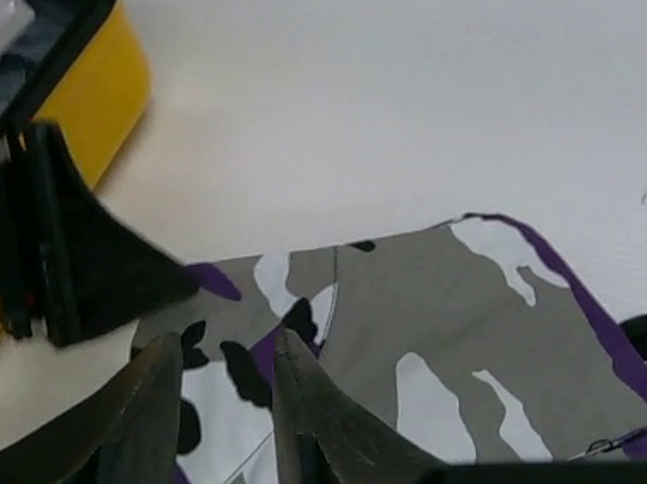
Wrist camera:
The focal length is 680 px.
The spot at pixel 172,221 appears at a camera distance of 474 millimeters.
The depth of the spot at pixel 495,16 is 535 millimeters.
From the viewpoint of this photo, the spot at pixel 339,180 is 470 millimeters away.
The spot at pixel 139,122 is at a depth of 535 millimeters.
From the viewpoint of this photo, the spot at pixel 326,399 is 102 millimeters away.
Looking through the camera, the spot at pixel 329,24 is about 562 millimeters away.
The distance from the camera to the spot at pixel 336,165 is 479 millimeters.
